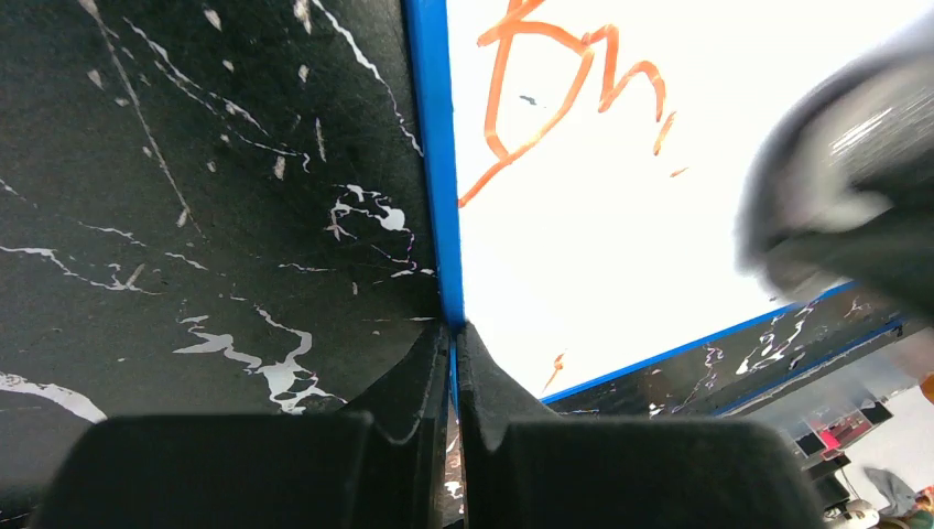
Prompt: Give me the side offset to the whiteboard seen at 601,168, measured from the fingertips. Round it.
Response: Right: 4 cm.

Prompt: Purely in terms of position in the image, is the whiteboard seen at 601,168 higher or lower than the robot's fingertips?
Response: Higher.

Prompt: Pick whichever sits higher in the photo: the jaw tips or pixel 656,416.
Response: The jaw tips.

